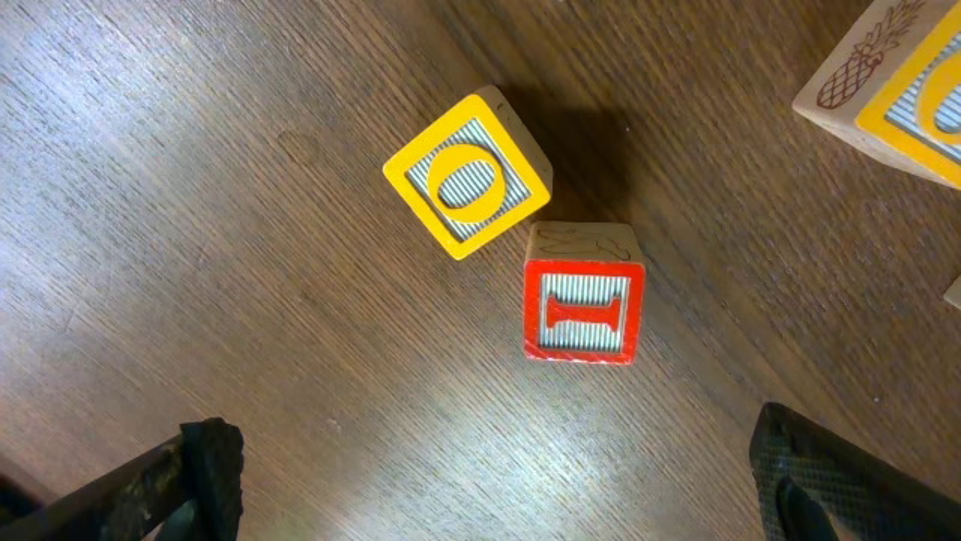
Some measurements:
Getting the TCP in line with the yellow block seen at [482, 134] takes 0 cm to the right and 5 cm up.
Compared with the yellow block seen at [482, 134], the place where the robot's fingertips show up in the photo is lower.
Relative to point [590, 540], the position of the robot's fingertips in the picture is higher.
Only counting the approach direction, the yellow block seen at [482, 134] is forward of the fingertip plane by 4 cm.
